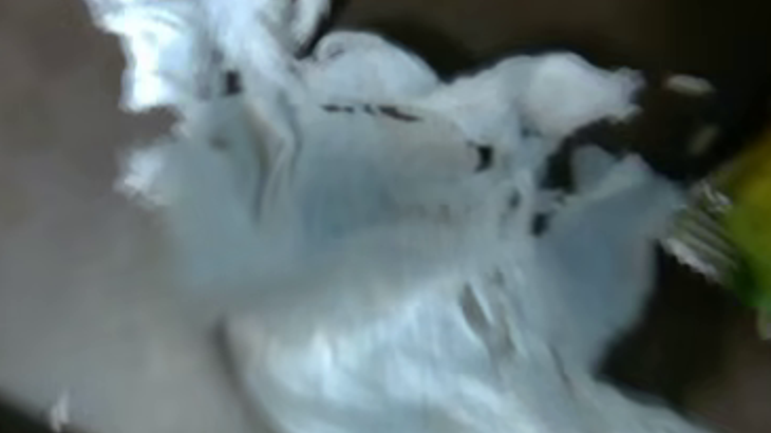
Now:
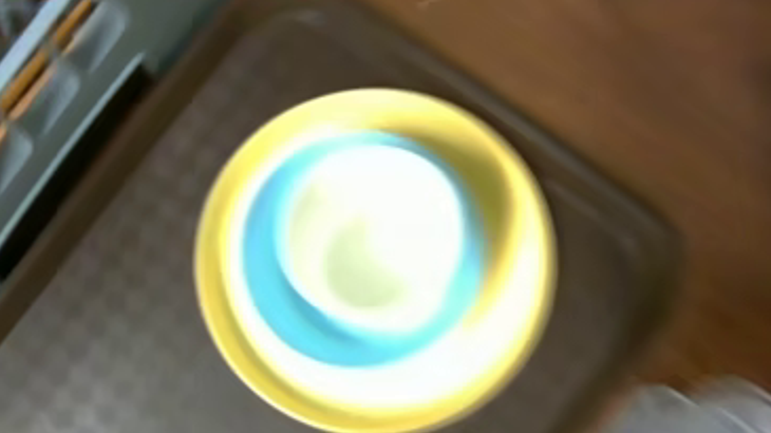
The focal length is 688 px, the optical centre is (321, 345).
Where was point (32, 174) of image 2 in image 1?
out of view
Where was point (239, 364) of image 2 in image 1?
out of view
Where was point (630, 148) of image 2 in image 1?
out of view
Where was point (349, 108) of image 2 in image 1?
out of view
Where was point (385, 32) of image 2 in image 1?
out of view
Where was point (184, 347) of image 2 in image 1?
out of view
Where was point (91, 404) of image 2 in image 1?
out of view
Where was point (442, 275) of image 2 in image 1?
out of view
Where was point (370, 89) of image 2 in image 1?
out of view
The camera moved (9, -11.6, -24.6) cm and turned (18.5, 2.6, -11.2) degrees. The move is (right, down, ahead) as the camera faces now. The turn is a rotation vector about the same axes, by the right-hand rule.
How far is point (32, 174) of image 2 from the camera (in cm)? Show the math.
Same point in image 1: out of view, so can't triangulate
Depth ≈ 35.9 cm
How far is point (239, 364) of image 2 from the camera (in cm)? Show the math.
Same point in image 1: out of view, so can't triangulate
Depth ≈ 37.2 cm
